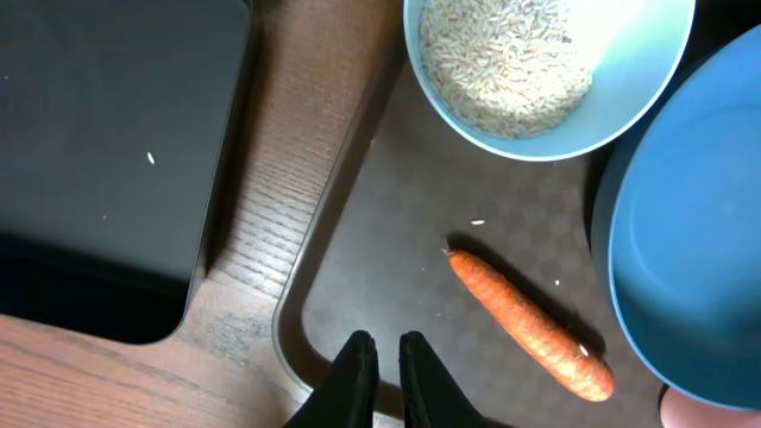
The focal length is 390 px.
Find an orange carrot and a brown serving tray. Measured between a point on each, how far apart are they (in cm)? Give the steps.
Orange carrot: at (529, 323), depth ≈ 21.5 cm
Brown serving tray: at (381, 226), depth ≈ 22.0 cm
Difference in the image plane ≈ 9.9 cm
Depth difference = 22.0 − 21.5 = 0.5 cm
Distance = √(difference in the image plane² + depth difference²) = √(9.9² + 0.5²) = 9.9 cm
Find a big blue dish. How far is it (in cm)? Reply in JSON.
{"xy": [702, 239], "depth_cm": 23.0}
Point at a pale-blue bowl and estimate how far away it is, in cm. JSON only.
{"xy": [630, 71], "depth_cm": 17.7}
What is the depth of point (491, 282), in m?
0.213
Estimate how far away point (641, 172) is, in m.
0.217
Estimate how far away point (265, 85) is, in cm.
20.3
